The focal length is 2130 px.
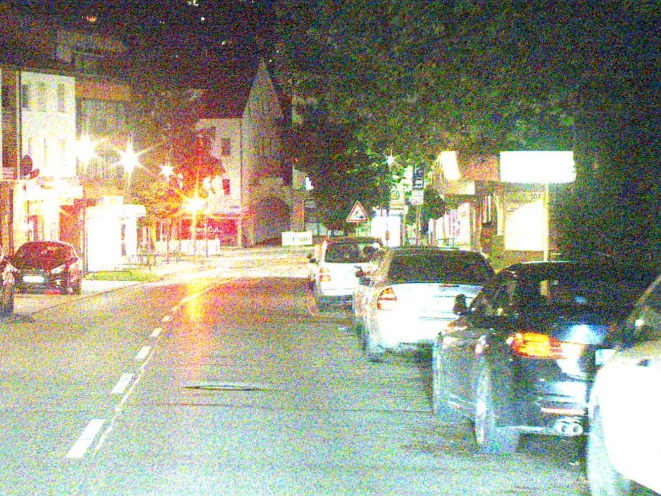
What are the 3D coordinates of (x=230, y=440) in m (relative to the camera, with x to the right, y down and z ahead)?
(-0.77, 1.48, 16.48)

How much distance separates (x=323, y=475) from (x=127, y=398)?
698 cm

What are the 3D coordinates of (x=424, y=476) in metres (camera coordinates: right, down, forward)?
(0.63, 1.51, 14.19)

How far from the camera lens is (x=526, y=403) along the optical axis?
1450 centimetres

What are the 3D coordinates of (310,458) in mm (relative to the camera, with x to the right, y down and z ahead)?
(-144, 1505, 15286)

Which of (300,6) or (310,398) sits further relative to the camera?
(300,6)

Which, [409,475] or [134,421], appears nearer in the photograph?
[409,475]

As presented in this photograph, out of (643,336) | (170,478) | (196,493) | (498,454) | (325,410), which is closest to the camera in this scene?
(643,336)

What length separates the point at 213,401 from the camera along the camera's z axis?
2045 centimetres

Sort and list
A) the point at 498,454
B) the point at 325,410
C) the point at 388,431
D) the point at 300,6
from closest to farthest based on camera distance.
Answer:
the point at 498,454 < the point at 388,431 < the point at 325,410 < the point at 300,6

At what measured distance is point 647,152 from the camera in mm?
32199

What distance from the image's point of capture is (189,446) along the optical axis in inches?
626

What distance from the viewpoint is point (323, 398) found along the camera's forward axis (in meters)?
21.0

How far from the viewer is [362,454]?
15.6m

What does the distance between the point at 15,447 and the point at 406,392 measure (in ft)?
22.8

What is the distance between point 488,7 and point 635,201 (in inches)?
354

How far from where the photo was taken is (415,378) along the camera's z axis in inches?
963

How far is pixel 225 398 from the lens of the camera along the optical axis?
20.7m

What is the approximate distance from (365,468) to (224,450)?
150 cm

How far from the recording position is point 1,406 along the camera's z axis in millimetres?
19886

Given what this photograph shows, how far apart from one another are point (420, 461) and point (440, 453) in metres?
0.56

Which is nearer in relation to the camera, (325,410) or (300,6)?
(325,410)

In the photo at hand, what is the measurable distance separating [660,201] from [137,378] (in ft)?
36.4
